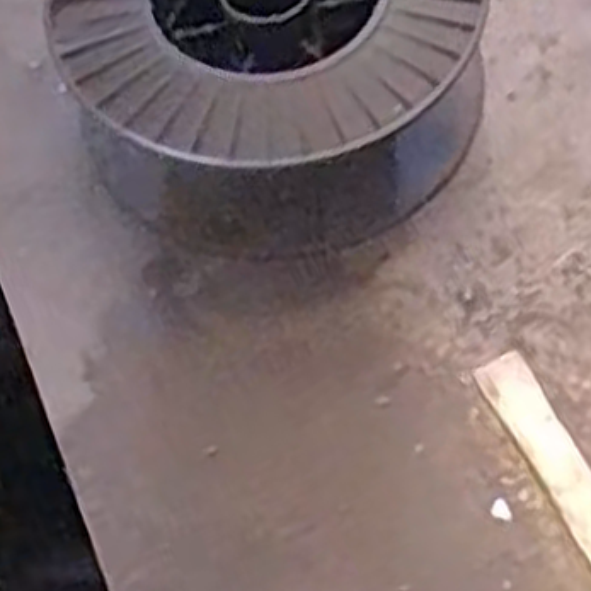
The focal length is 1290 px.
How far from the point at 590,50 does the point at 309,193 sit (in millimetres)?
220

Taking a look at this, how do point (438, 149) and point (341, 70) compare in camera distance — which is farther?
point (438, 149)

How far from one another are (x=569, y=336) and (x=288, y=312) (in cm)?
16.4

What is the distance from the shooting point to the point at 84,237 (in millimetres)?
818

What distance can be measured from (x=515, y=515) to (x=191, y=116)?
284mm

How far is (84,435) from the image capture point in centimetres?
75.5

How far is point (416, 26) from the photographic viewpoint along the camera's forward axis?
28.93 inches

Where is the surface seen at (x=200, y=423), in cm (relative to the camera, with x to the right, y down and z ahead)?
(-5.5, 7.3, 74.6)

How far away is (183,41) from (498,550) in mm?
336

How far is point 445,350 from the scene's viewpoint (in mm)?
742

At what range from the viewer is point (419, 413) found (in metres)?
0.727

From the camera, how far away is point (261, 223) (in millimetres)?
775

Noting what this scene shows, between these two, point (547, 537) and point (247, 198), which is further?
point (247, 198)

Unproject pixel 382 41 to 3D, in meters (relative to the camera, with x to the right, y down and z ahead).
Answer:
(0.050, -0.145, 0.726)

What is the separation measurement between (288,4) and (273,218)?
13.0 cm

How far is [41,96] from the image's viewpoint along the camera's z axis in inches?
35.08

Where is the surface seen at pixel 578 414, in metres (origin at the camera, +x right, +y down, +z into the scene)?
(0.158, 0.066, 0.720)

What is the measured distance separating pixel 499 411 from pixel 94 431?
0.234m

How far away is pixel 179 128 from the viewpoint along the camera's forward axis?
0.730 m

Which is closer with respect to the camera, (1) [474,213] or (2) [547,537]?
(2) [547,537]

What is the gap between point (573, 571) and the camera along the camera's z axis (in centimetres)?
68.6
